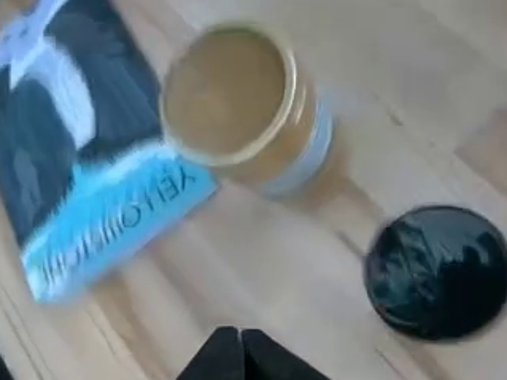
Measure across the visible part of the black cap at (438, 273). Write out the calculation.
Actual size ≈ 6.7 cm
Edge pixels: (438, 205), (438, 339)
Size in pixels = 339 - 205 = 134 px
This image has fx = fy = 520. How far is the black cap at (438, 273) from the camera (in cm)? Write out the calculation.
Depth = focal length × actual size / size in pixels = 520 × 6.7 / 134 = 26.0 cm
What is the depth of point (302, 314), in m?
0.290
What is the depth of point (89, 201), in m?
0.355
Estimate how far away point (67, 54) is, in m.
0.377
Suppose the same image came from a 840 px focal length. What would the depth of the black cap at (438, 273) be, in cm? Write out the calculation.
Depth = focal length × actual size / size in pixels = 840 × 6.7 / 134 = 42.0 cm
